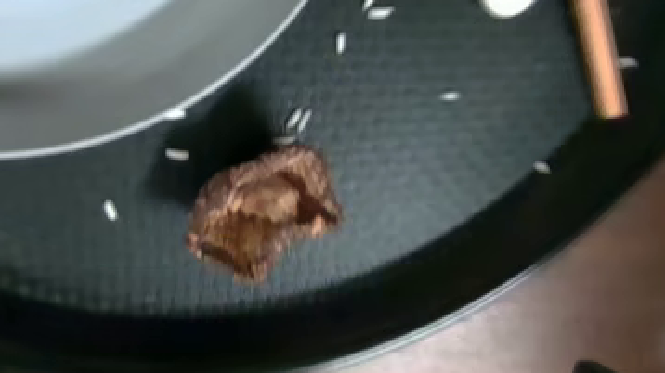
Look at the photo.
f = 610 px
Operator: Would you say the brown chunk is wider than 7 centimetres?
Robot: no
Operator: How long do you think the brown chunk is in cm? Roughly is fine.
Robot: 5 centimetres
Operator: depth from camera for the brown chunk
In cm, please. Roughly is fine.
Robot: 17 centimetres
